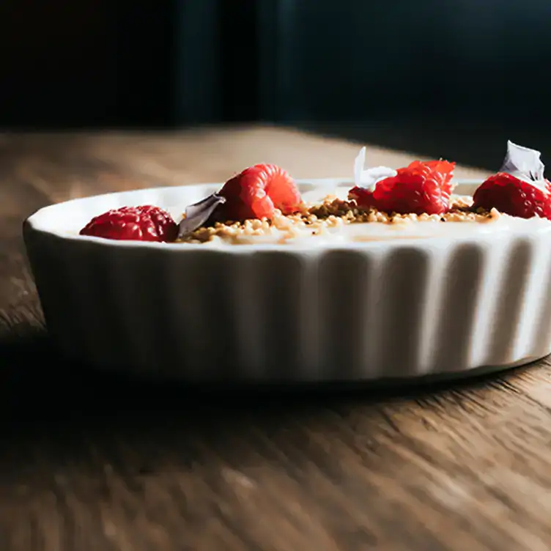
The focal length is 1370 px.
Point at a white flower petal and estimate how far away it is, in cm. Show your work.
Position in the image: (524, 165)
Edges: (507, 149), (546, 185)
Span in pixels = sqrt((546 - 507)**2 + (185 - 149)**2) = 53 px
Real span ~ 1.3 cm
Distance from the camera = focal length * real span / span in pixels = 1370 * 1.3 / 53 = 33.6 cm
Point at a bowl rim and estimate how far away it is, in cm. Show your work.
Position in the image: (100, 242)
Edges: (23, 224), (550, 228)
Span in pixels = sqrt((550 - 23)**2 + (228 - 224)**2) = 527 px
Real span ~ 10.5 cm
Distance from the camera = focal length * real span / span in pixels = 1370 * 10.5 / 527 = 27.3 cm
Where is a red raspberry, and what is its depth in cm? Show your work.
Position in the image: (411, 190)
Edges: (349, 198), (450, 181)
Span in pixels = sqrt((450 - 349)**2 + (198 - 181)**2) = 102 px
Real span ~ 2.3 cm
Distance from the camera = focal length * real span / span in pixels = 1370 * 2.3 / 102 = 30.9 cm
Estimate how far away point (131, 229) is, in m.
0.298
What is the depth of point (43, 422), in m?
0.268
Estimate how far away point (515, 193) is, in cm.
31.0
